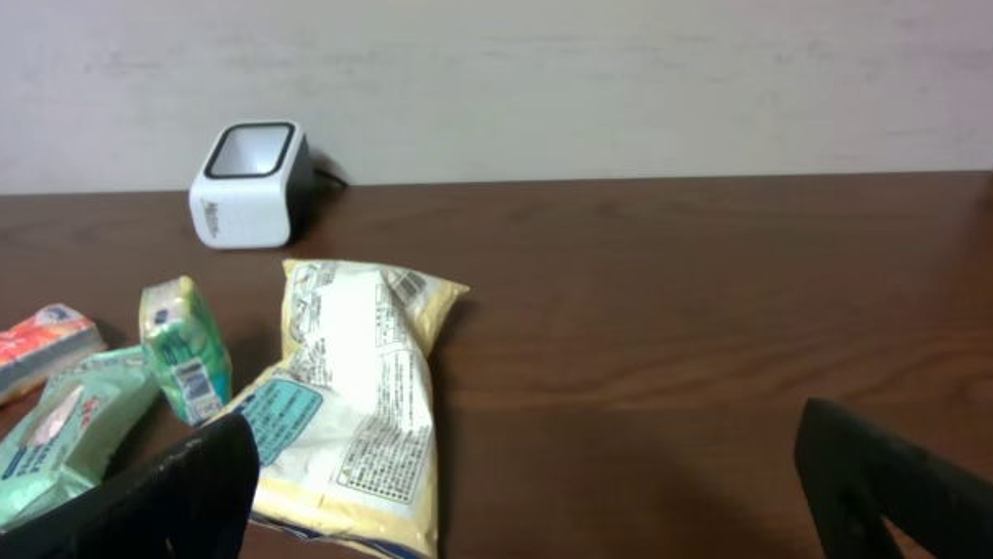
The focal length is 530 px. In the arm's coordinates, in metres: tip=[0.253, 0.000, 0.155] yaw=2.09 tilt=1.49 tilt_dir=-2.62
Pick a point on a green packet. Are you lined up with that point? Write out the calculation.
Green packet: at (54, 451)
Spot straight below the gripper: below the picture
Gap right in the picture ≈ -0.236 m
Gap up in the picture ≈ 0.117 m
Picture right, in the arm's axes = (cos(yaw), sin(yaw)) = (cos(2.09), sin(2.09)) = (-0.496, 0.868)
Picture up, in the arm's axes = (-sin(yaw), cos(yaw)) = (-0.868, -0.496)
Move = gap right × picture right + gap up × picture up = -0.236 × (-0.496, 0.868) + 0.117 × (-0.868, -0.496) = (0.015, -0.263) m
Target = tip + move = (0.253, 0.000) + (0.015, -0.263) = (0.268, -0.263) m
Length of the move = √(0.015² + (-0.263)²) = 0.263 m
Lined up (within 0.02 m)? 0.263 ≥ 0.02, so no
